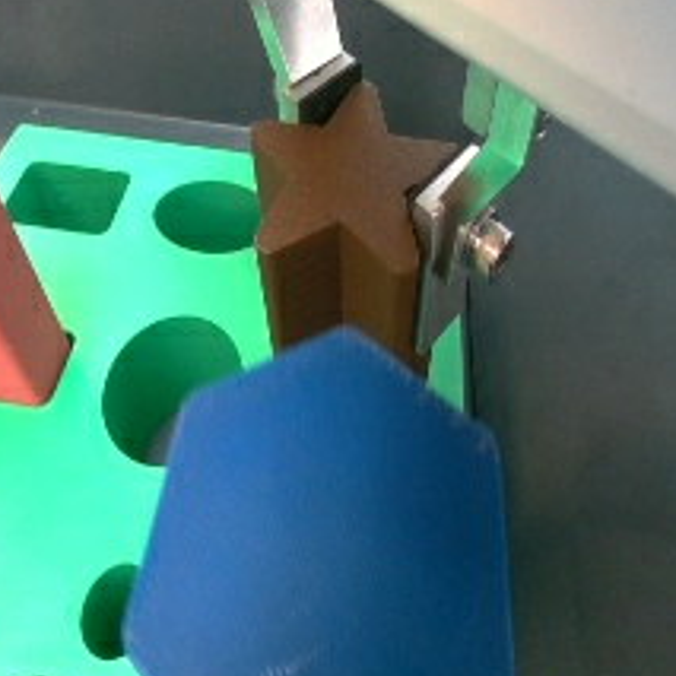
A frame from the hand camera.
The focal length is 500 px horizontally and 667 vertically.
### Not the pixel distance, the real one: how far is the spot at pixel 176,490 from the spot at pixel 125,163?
22.3cm

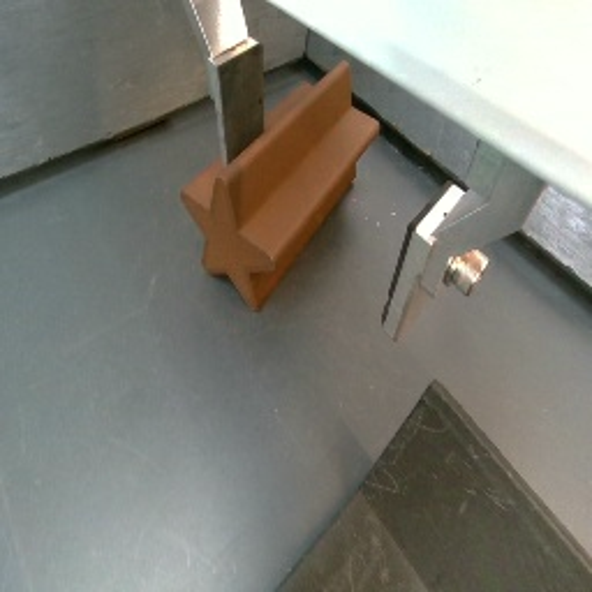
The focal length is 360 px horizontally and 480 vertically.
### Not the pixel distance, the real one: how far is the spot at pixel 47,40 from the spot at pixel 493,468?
26.3cm

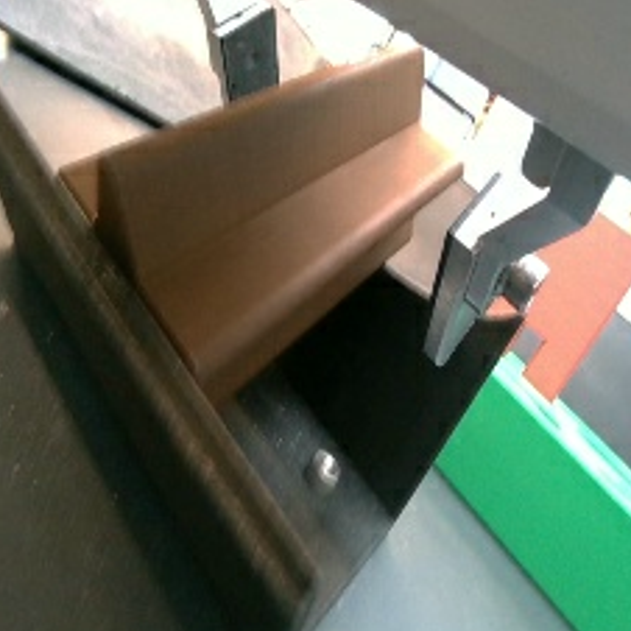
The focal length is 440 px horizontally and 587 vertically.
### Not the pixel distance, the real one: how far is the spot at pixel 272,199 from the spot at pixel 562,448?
17.5cm

